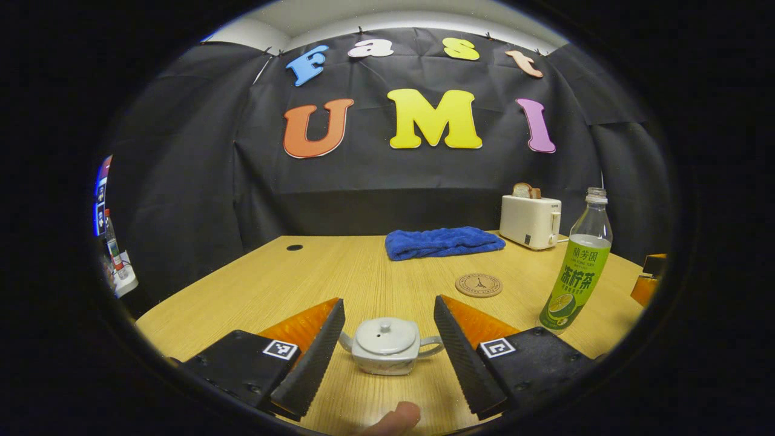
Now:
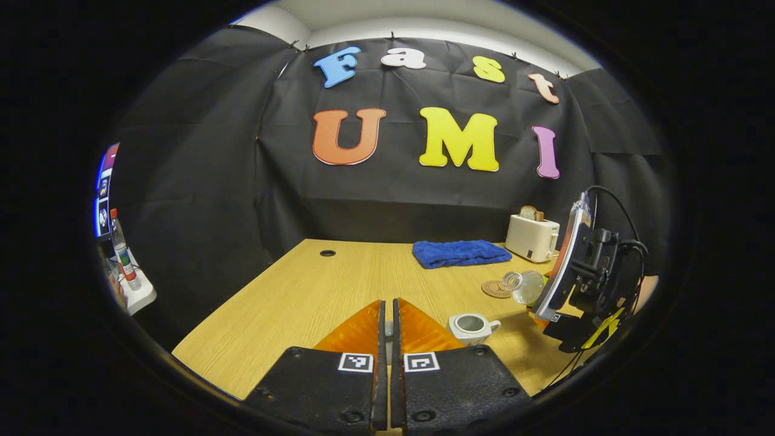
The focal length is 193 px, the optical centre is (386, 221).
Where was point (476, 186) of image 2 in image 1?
[458, 165]
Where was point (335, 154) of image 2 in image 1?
[304, 147]
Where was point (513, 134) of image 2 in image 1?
[495, 108]
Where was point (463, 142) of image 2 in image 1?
[437, 120]
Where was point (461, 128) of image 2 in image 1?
[434, 106]
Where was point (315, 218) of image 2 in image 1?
[290, 214]
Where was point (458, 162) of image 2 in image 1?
[433, 141]
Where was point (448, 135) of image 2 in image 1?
[420, 114]
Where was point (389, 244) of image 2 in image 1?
[365, 237]
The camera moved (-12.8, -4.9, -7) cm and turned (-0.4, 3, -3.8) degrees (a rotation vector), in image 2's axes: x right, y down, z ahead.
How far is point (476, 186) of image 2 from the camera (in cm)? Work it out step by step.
Same point in image 1: (458, 165)
Lens distortion: too large to triangulate
Depth by eye ≈ 71.3 cm
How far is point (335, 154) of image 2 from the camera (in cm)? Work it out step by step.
Same point in image 1: (304, 147)
Lens distortion: too large to triangulate
Depth by eye ≈ 72.2 cm
